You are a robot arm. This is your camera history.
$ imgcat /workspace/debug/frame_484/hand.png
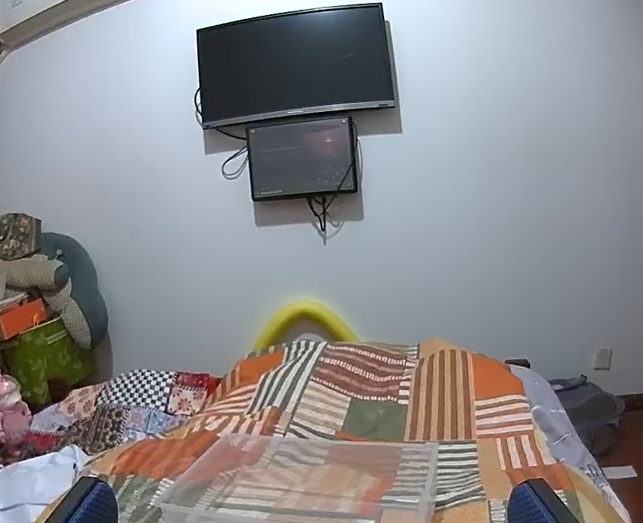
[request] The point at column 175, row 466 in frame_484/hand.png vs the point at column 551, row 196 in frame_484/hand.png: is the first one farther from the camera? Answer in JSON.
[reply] {"value": false}
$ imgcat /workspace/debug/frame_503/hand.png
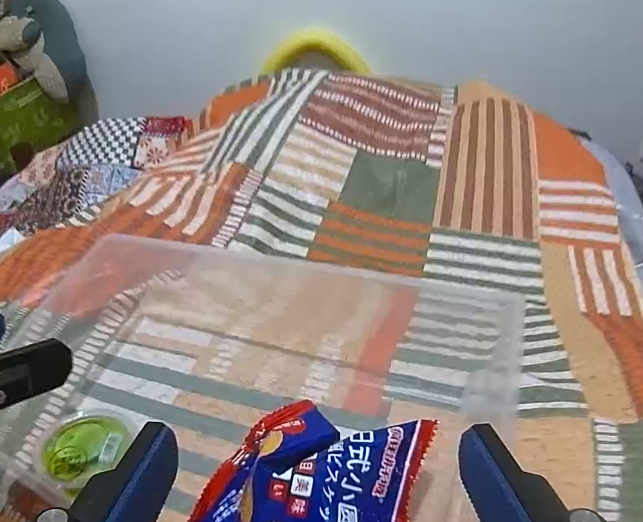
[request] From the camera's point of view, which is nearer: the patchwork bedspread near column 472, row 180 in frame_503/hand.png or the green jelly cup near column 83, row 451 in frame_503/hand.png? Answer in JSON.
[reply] {"value": "green jelly cup"}
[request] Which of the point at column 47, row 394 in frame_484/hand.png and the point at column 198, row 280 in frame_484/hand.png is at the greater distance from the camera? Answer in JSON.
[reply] {"value": "point at column 198, row 280 in frame_484/hand.png"}
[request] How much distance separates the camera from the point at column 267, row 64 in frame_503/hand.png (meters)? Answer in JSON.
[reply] {"value_m": 1.39}
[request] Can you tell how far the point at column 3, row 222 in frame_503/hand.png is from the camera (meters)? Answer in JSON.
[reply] {"value_m": 0.79}
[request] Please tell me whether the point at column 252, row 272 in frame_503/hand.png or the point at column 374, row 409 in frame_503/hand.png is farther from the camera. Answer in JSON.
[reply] {"value": "point at column 252, row 272 in frame_503/hand.png"}
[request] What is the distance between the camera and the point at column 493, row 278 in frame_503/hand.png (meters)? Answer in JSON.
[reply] {"value_m": 0.41}
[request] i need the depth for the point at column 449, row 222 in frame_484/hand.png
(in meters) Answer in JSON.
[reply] {"value_m": 1.71}
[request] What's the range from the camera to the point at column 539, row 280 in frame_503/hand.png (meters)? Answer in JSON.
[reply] {"value_m": 0.40}
